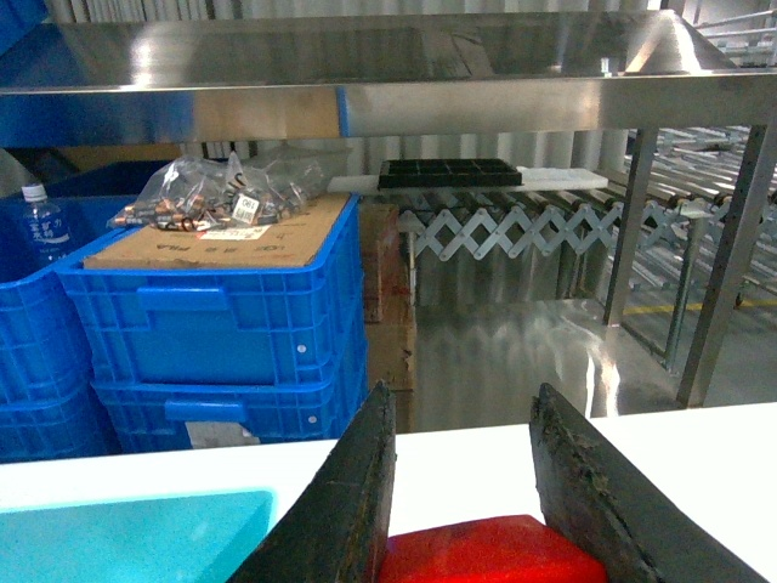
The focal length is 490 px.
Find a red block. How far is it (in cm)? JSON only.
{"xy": [505, 549], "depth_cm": 7.4}
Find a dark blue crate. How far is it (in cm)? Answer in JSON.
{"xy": [63, 428], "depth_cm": 61.1}
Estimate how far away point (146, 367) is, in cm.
61.6
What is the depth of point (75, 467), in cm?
56.2
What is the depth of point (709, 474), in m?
0.532
